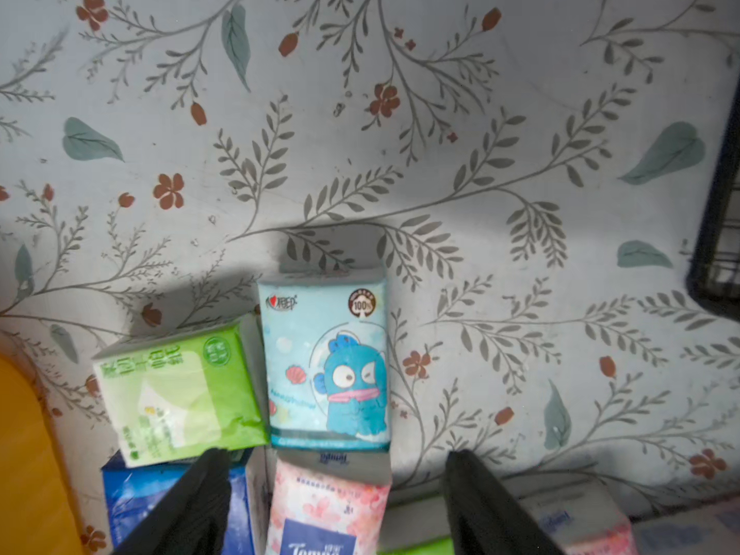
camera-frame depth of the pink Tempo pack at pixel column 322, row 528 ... 16.3 cm
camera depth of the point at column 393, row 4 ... 14.7 cm
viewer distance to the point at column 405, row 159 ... 15.8 cm
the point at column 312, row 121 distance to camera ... 15.5 cm
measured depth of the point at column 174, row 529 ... 6.9 cm
